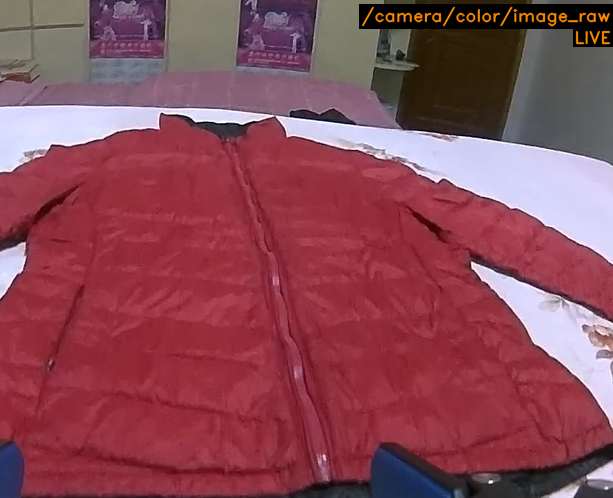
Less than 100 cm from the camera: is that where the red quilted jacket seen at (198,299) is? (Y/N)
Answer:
Y
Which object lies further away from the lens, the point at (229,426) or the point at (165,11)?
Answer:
point at (165,11)
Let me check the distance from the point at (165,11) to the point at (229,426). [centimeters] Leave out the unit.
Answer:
267
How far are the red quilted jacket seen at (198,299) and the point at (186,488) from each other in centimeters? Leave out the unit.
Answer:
18
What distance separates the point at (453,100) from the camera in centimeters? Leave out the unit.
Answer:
335
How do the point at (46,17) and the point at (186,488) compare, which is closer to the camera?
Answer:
point at (186,488)
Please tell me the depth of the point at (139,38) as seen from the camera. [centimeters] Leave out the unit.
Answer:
257
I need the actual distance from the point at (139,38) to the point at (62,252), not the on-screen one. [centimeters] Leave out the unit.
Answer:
247
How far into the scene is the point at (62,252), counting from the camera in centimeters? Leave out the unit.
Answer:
46
